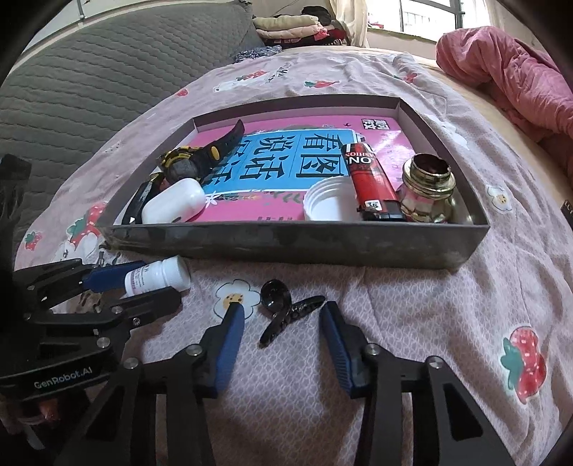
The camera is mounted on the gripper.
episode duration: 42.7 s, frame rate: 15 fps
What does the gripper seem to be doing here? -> Picking up a small dark object
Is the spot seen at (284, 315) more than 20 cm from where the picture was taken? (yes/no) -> no
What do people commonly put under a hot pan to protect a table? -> A trivet
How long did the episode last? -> The episode lasted 42.7 seconds.
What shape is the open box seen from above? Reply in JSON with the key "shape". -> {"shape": "rectangle"}
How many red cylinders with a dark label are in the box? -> One
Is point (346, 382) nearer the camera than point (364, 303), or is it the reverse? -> point (346, 382)
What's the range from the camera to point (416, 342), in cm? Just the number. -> 9.3
